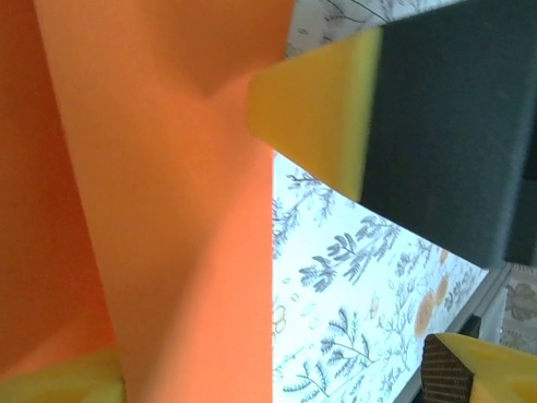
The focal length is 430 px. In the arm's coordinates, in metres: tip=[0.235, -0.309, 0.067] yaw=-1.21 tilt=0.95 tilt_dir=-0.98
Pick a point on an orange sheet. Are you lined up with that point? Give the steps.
Orange sheet: pixel (157, 26)
Where the gripper would land if lowered straight down: (171, 296)
Offset right in the image ~ 0.006 m (as if seen from straight overhead; perspective puts the point's pixel left of the landing spot)
Offset up in the image ~ 0.073 m
Image right, in the arm's axes = (cos(yaw), sin(yaw)) = (cos(-1.21), sin(-1.21)) = (0.353, -0.936)
Image up, in the arm's axes = (-sin(yaw), cos(yaw)) = (0.936, 0.353)
Move = offset right * image right + offset up * image up = 0.006 * (0.353, -0.936) + 0.073 * (0.936, 0.353) = (0.070, 0.020) m
New position = tip + move = (0.235, -0.309) + (0.070, 0.020) = (0.305, -0.289) m
Distance to move = sqrt(0.070**2 + 0.020**2) = 0.073 m
Lined up (within 0.02 m)? 0.073 >= 0.02, so no
